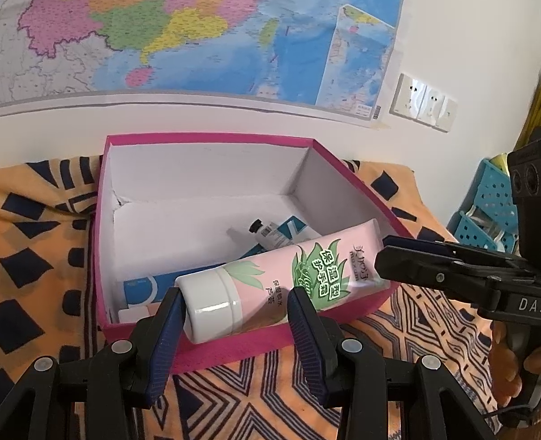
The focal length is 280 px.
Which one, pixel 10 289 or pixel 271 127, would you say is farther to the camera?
pixel 271 127

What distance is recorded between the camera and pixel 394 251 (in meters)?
0.141

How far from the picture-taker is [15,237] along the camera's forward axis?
24.4 centimetres

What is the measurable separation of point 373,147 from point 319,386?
1.752 feet

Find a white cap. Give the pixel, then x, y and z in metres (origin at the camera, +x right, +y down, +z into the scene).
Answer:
(209, 306), at (-0.025, 0.036, 0.108)

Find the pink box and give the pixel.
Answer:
(201,141)

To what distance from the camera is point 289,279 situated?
0.429ft

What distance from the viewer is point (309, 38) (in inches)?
13.63

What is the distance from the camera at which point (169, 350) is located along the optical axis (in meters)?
0.083

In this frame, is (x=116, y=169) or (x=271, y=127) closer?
(x=116, y=169)

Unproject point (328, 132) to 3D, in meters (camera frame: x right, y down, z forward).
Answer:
(0.105, -0.154, 0.466)

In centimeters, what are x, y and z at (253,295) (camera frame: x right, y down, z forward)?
(-0.7, 3.3, 11.8)

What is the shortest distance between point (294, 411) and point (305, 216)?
283mm

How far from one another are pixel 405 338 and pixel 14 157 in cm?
59.4

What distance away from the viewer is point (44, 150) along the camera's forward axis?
290 millimetres

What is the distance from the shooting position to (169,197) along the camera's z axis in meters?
0.360

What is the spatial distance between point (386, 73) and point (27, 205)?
0.625 metres

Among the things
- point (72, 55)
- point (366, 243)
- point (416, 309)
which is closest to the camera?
point (366, 243)

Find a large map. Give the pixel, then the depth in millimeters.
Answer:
(147, 11), 245 millimeters

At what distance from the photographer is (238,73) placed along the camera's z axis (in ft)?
1.135
